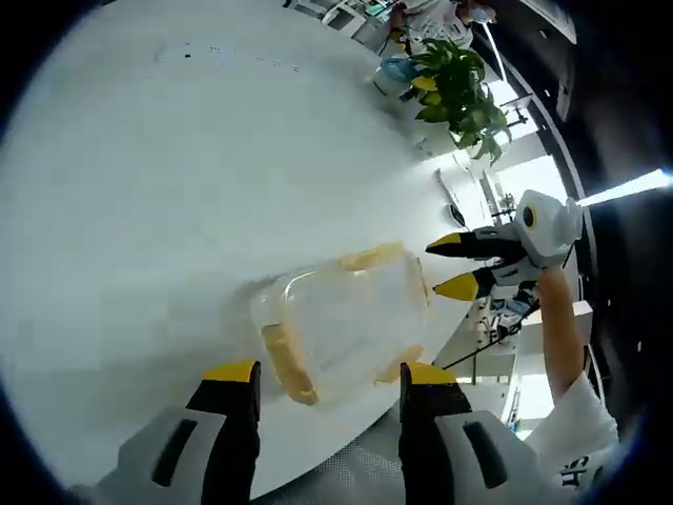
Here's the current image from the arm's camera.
distance camera to the spot at x=237, y=310 (centimeters) ... 17.7
farther from camera (the spot at x=233, y=305 vs the spot at x=315, y=138) ... spot at x=315, y=138
the spot at x=354, y=215 ↔ the spot at x=232, y=274 distance (centimeters) ... 18.5
straight-line distance the spot at x=233, y=305 to the spot at x=210, y=154 (centimeters) ... 15.4
Euclidean the spot at x=315, y=138–the spot at x=237, y=310 (centimeters) ... 25.5
the spot at x=354, y=215 or the spot at x=286, y=396 in front ... spot at x=286, y=396
distance camera to the spot at x=210, y=154 (centimeters) ... 18.4
the spot at x=232, y=274 depth estimate (centimeters) ... 18.2
